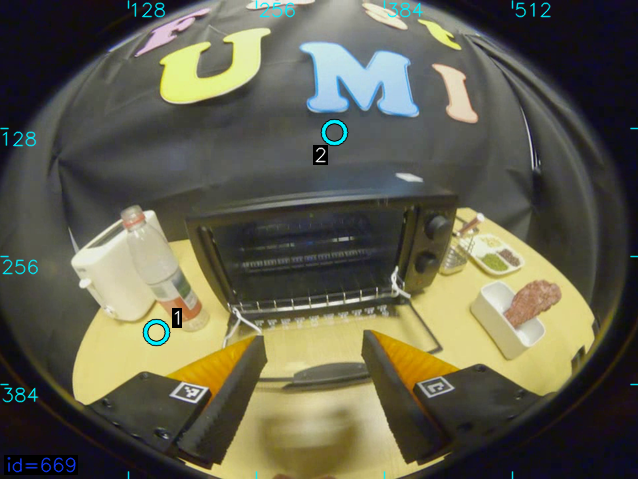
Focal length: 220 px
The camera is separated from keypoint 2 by 519 mm.
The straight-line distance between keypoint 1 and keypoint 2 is 672 mm.
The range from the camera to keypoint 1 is 259 mm.
